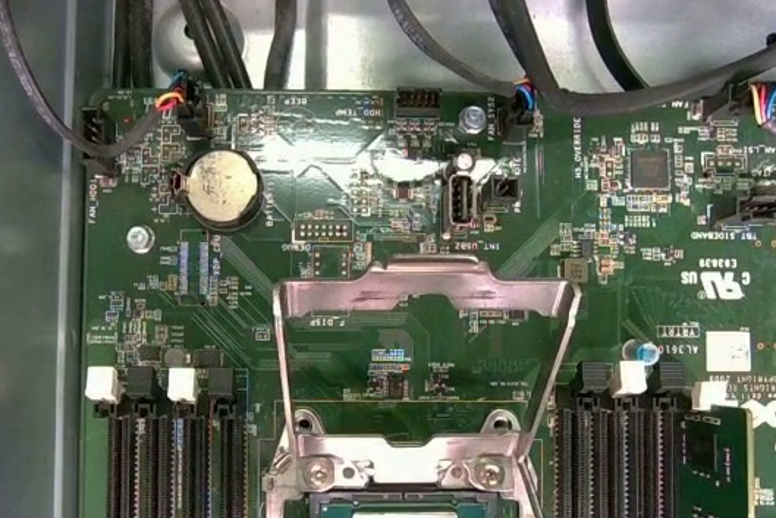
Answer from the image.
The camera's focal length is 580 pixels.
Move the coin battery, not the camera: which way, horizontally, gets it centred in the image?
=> right
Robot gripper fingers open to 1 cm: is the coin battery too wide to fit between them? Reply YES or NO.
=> YES.
